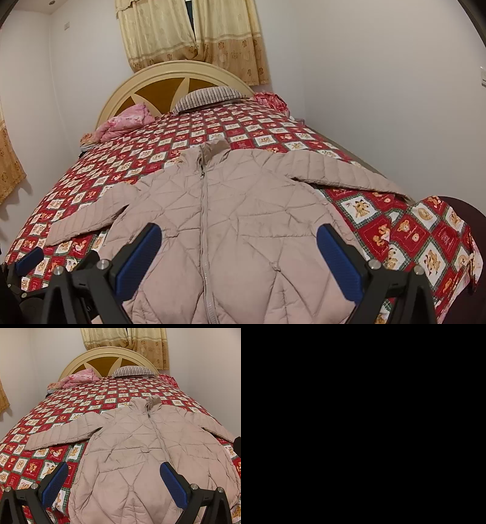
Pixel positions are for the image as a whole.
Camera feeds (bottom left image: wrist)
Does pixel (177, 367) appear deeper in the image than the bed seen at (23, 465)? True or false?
true
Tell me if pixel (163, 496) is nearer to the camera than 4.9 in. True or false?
false
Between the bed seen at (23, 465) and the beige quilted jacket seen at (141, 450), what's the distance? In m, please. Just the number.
0.463
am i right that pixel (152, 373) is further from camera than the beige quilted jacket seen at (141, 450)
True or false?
true
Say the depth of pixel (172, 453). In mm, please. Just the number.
287
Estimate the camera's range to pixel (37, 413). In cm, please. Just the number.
73.1
